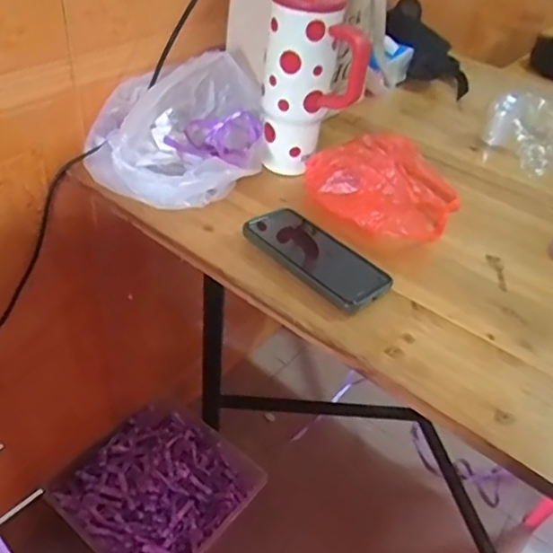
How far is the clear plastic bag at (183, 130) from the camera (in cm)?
68.3
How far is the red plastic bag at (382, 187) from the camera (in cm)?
70.3
